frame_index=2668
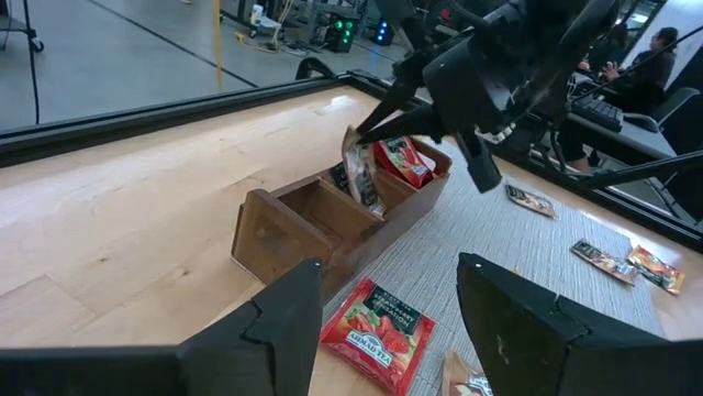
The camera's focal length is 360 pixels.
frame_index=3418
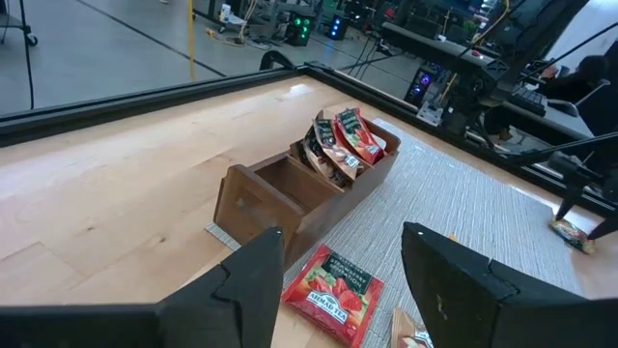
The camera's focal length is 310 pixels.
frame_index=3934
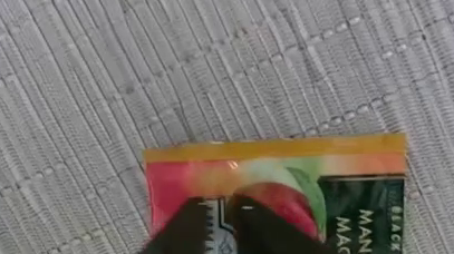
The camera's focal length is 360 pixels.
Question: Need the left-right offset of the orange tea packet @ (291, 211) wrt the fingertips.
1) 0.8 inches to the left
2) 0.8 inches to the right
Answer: 2

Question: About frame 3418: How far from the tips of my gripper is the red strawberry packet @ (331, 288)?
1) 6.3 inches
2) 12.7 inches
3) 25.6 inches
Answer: 1

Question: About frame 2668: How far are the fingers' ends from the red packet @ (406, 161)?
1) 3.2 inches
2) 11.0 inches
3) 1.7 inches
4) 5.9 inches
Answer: 2

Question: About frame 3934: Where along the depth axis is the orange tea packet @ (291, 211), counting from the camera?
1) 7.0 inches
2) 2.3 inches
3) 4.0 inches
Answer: 3

